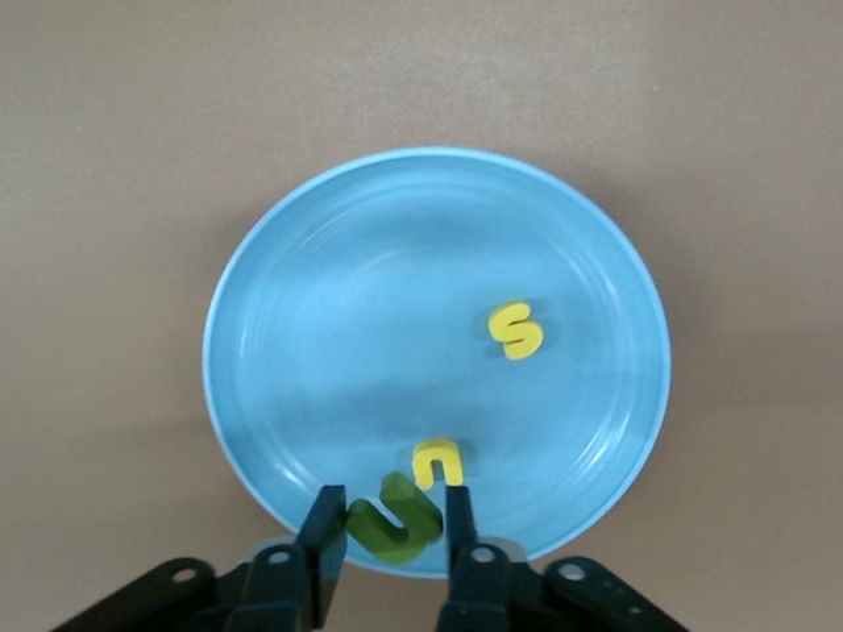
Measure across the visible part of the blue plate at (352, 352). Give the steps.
True size ≈ 19.3 cm
Edge pixels: (208, 319), (668, 373)
Apparent size = √((668 − 208)² + (373 − 319)²) = 463 px
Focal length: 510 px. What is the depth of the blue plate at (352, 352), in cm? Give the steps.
Distance = focal length × true size ÷ apparent size = 510 × 19.3 ÷ 463 = 21.3 cm
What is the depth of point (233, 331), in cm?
22.1
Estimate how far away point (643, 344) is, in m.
0.217
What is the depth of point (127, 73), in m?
0.208
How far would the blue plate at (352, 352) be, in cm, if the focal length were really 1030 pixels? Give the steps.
Distance = focal length × true size ÷ apparent size = 1030 × 19.3 ÷ 463 = 42.9 cm
